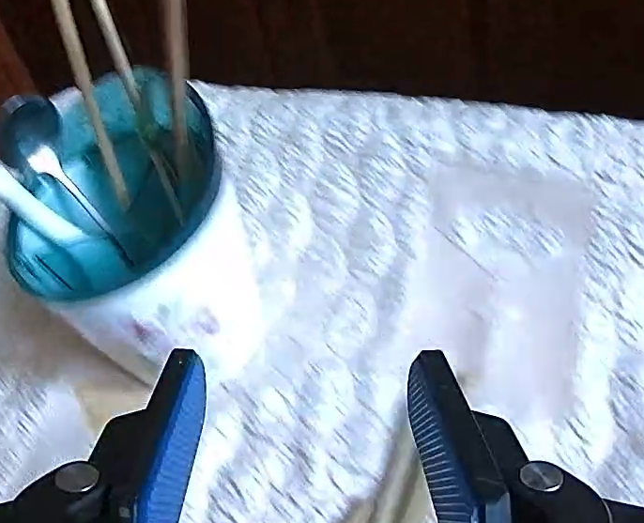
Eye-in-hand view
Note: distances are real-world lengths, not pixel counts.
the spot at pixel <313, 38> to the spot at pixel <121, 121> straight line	77.3 centimeters
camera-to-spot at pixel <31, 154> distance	26.2 centimeters
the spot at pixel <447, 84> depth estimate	97.7 centimeters
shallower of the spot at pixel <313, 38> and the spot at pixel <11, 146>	The spot at pixel <11, 146>
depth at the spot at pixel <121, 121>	29.2 centimeters
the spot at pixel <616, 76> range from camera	83.4 centimeters
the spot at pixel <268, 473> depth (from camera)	28.2 centimeters
